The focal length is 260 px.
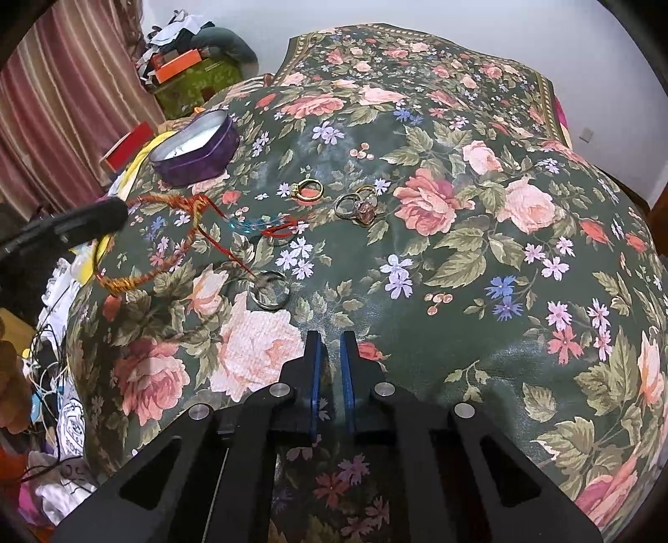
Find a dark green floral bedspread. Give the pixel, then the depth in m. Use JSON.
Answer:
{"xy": [480, 251], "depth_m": 0.120}

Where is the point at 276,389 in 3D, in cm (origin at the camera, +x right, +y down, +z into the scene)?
(-1.6, 3.7, 7.9)

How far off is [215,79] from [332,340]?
1722mm

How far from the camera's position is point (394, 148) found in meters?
0.179

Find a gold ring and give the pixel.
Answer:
(308, 190)

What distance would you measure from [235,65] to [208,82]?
0.281 meters

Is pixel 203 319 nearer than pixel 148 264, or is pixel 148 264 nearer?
pixel 203 319

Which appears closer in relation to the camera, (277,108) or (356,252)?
(356,252)

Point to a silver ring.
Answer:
(270, 290)

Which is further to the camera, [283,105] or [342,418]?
[283,105]

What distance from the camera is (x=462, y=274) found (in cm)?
11.9

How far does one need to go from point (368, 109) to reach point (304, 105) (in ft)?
0.224

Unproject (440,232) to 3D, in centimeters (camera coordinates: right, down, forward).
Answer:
(6.9, -2.7, 14.4)

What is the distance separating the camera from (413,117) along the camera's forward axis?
0.183 metres

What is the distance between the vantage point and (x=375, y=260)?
0.492 feet

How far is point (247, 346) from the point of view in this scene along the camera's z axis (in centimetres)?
12.9

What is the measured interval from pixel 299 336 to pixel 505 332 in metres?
0.097

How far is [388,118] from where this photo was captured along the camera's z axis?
0.186 m

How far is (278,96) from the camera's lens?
0.791 feet

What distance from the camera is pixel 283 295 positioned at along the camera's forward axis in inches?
5.60
